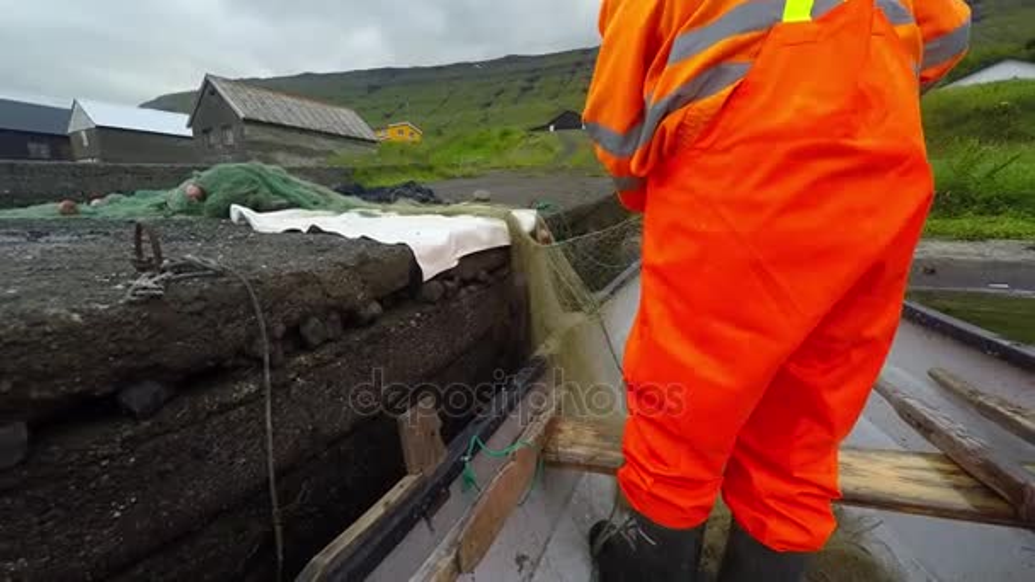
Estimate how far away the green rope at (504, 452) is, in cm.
159.1
